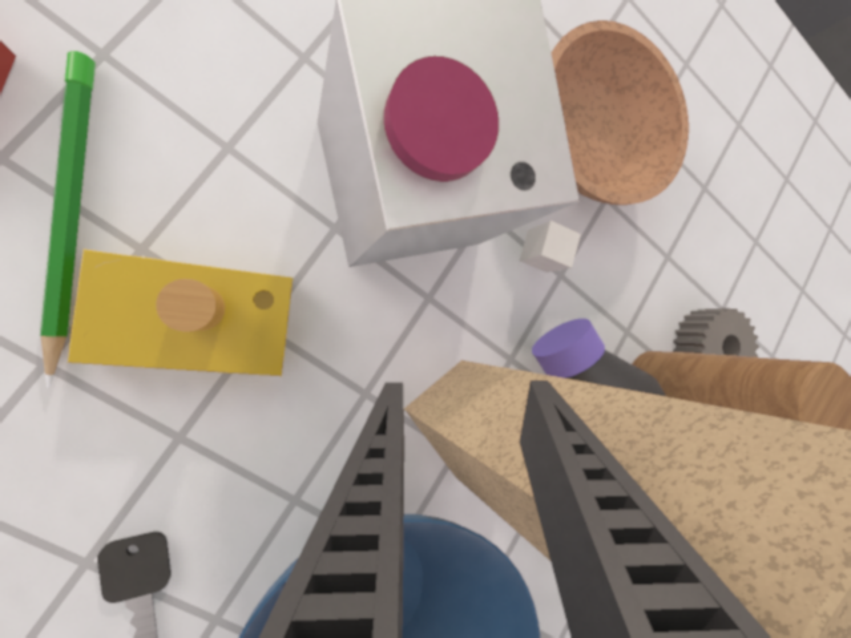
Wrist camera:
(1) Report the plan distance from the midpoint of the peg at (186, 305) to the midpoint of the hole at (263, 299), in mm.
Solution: Approximately 22 mm.
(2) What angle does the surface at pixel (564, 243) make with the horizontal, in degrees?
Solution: Approximately 0°.
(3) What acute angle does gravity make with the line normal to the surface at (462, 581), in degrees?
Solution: Approximately 61°.
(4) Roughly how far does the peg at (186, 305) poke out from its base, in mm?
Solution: Approximately 23 mm.
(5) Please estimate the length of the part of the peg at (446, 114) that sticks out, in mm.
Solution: Approximately 7 mm.
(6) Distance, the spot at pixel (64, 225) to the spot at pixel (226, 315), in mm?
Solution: Approximately 65 mm.
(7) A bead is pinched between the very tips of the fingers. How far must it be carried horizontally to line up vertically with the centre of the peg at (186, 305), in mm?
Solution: Approximately 68 mm.
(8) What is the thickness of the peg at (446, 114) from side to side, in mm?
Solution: Approximately 33 mm.
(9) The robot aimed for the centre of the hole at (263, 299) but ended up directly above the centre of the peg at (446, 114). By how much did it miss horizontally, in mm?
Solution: Approximately 70 mm.
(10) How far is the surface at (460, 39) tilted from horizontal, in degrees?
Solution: Approximately 0°.
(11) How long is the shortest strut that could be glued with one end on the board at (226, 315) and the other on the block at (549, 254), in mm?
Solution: Approximately 114 mm.
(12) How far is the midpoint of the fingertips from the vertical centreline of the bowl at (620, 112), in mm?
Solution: Approximately 174 mm.
